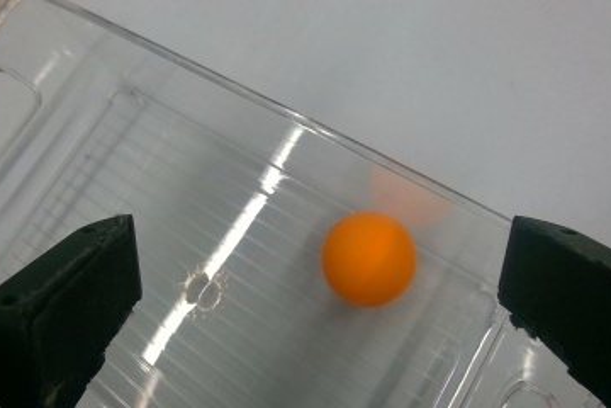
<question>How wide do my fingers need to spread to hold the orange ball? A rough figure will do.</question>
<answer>Roughly 4 cm</answer>
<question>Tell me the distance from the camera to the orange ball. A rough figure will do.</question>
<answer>Roughly 15 cm</answer>
